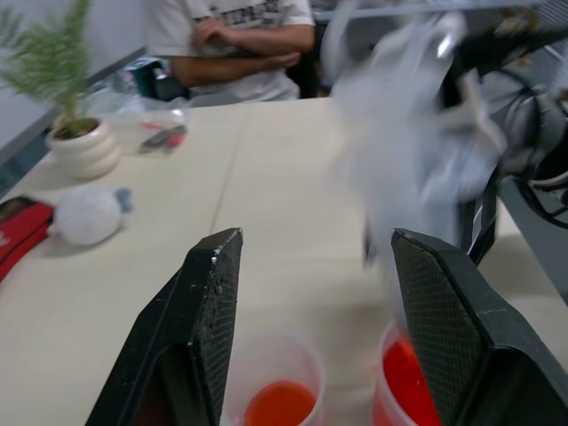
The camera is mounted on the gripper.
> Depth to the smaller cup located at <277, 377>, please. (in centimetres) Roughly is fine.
around 30cm
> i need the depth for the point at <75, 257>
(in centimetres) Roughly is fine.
around 45cm
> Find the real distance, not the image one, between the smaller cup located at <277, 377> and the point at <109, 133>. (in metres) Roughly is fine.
around 0.49m
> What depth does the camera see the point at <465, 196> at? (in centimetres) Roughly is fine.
around 18cm
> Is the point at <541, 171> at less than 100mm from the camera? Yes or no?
no
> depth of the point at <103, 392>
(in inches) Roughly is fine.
around 2in
